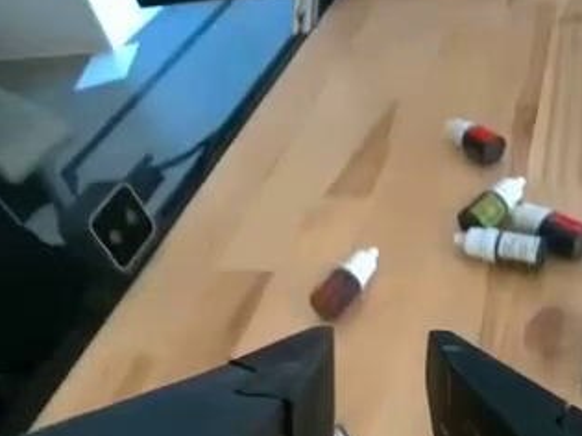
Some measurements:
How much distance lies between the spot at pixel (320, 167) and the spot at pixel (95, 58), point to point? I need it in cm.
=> ~296.3 centimetres
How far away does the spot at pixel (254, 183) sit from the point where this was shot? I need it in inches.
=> ~16.9 inches
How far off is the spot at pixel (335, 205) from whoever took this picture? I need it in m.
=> ~0.385 metres
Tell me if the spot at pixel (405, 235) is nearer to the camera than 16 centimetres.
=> No
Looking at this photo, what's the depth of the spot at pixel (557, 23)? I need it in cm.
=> ~48.5 centimetres
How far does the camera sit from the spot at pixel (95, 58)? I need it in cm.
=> ~311.2 centimetres
